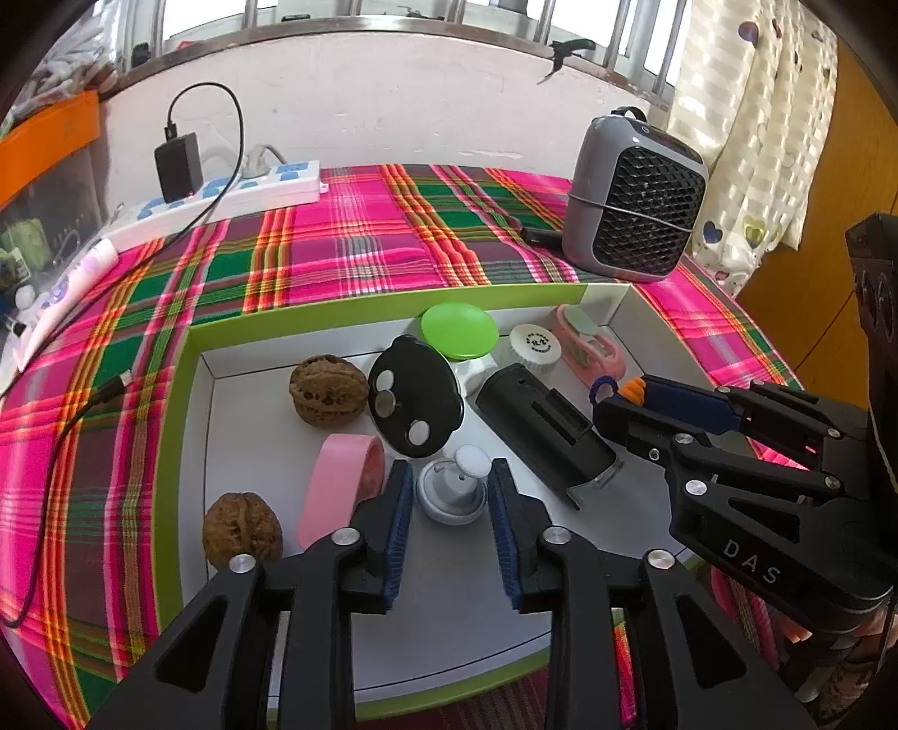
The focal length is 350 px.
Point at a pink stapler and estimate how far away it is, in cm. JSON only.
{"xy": [590, 353], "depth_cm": 16.3}
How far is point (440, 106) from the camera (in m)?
0.37
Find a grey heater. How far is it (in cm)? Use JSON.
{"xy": [637, 188], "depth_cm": 18.9}
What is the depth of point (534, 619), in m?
0.10
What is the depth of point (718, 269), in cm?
57.4
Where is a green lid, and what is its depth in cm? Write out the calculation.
Pixel: (459, 331)
Edge pixels: (421, 331), (498, 331)
Size in pixels = 498 - 421 = 77 px
Actual size ≈ 3.3 cm
Depth = focal length * actual size / size in pixels = 350 * 3.3 / 77 = 15.0 cm
